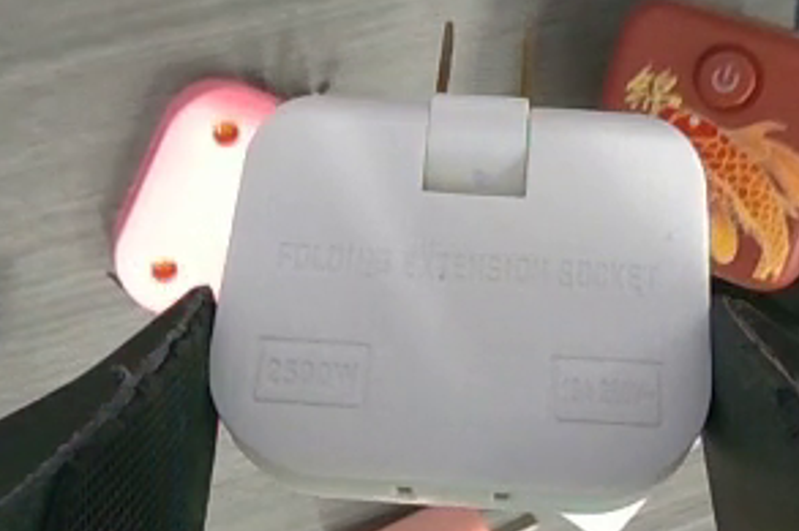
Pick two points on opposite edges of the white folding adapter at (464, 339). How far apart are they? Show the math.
True span ≈ 5.4 cm
Edge pixels: (450, 505), (486, 96)
Span in the image = √((486 - 450)² + (505 - 96)²) = 411 px
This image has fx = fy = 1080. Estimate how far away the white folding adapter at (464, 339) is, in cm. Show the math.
Depth = focal length × true span / span in the image = 1080 × 5.4 / 411 = 14.2 cm
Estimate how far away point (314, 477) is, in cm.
12.9
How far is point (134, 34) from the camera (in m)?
0.246
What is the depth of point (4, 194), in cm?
24.7
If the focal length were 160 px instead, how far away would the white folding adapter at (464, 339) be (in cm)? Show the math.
Depth = focal length × true span / span in the image = 160 × 5.4 / 411 = 2.1 cm
